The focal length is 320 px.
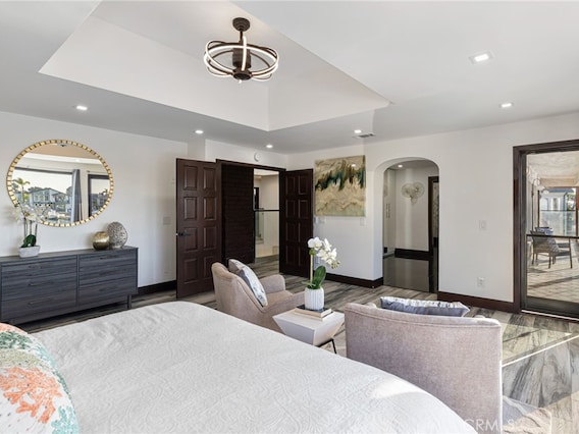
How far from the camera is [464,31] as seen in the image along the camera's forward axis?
199 cm

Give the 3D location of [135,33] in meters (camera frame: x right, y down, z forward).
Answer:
(-1.52, -1.82, 3.24)

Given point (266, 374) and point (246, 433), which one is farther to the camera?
point (266, 374)

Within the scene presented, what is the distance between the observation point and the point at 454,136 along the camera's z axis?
175 inches

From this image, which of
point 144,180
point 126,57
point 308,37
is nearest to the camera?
point 308,37

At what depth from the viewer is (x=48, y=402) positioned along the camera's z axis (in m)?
0.79

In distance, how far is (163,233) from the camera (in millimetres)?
5323

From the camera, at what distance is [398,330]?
1.64m

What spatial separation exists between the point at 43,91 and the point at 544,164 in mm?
5571

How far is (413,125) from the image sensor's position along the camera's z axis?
417 cm

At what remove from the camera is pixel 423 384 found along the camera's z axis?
1600 mm

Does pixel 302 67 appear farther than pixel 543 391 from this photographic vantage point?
Yes

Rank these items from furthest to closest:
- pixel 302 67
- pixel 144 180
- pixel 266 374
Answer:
pixel 144 180
pixel 302 67
pixel 266 374

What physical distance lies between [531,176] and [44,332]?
502cm

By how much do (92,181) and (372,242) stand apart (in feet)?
14.0

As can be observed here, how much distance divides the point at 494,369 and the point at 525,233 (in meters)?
3.27

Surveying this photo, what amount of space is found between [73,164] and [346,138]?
3823mm

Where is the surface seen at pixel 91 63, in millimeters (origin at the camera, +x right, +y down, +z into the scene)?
(-1767, -1371, 2944)

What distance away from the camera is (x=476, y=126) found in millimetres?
4159

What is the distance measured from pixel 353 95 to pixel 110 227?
143 inches

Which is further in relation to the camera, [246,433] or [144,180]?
[144,180]

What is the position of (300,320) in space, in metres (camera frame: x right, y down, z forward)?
(0.08, 0.74, 2.29)

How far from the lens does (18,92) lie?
10.4 feet
